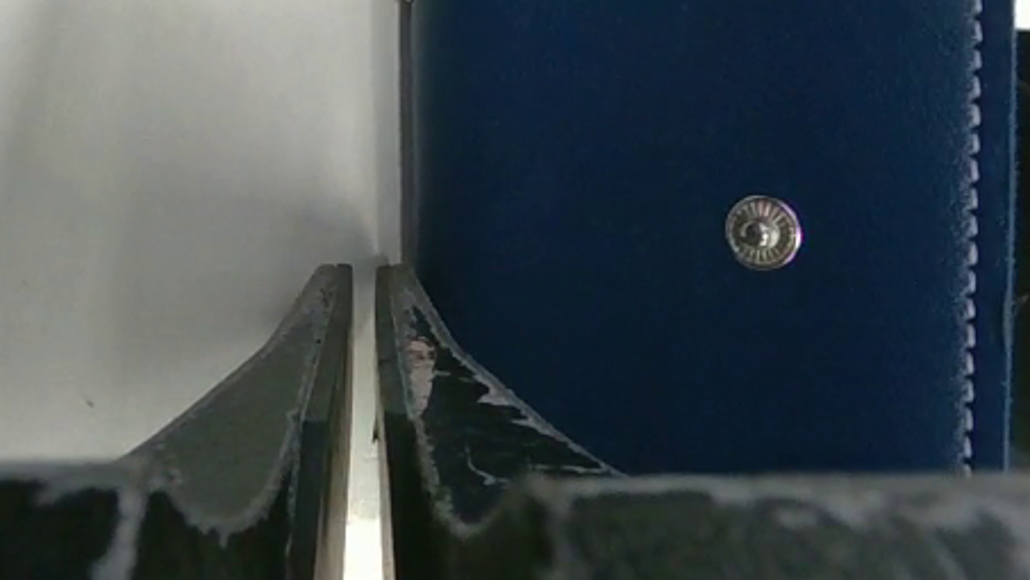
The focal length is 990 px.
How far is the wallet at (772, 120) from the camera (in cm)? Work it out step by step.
True span: about 7.7 cm
Opposite edges: (408, 120), (1012, 120)
Apparent span = 1012 - 408 = 604 px
Depth = focal length * true span / apparent span = 990 * 7.7 / 604 = 12.6 cm
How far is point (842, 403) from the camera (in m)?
0.111
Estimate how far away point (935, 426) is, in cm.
10.5
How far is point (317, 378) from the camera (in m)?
0.099
